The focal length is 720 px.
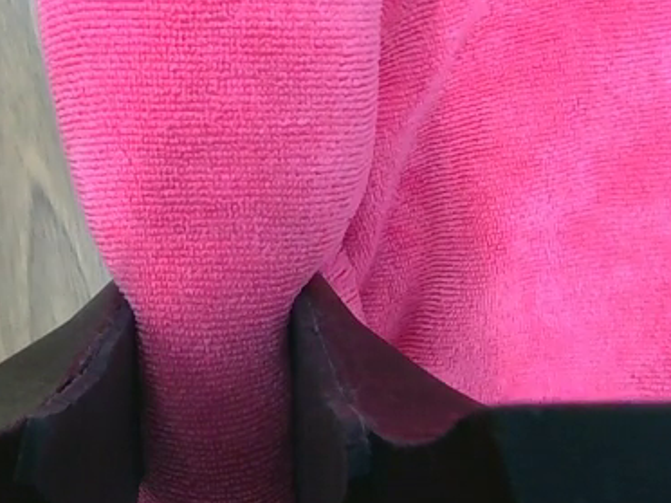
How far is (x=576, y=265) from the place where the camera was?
0.527 ft

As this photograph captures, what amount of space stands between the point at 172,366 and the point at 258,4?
0.193 feet

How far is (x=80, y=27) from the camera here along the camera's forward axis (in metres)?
0.102

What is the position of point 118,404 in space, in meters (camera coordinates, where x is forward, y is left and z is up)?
(0.089, 0.027, -0.019)

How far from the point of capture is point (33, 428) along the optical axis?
59mm

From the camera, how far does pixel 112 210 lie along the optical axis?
110mm

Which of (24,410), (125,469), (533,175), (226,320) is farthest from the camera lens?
(533,175)

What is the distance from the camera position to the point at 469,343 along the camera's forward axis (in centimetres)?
16.4

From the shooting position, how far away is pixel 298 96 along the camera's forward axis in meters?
0.111

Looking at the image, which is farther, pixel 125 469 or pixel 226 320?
pixel 226 320

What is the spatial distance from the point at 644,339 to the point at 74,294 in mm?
133

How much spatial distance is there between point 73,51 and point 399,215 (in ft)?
0.266

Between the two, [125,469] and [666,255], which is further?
[666,255]

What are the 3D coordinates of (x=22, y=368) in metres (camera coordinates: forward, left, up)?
(0.087, 0.039, -0.015)

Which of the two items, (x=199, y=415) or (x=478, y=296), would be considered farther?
(x=478, y=296)

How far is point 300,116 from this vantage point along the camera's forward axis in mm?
112

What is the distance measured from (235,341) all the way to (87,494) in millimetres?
46

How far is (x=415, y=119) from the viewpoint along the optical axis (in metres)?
0.153

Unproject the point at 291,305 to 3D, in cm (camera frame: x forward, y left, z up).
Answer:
(11.7, 0.7, -0.9)

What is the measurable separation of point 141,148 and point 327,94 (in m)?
0.031

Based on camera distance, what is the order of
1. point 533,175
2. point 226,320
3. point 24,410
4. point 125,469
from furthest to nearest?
1. point 533,175
2. point 226,320
3. point 125,469
4. point 24,410

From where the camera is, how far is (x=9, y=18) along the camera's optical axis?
15.9cm

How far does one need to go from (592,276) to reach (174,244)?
95mm
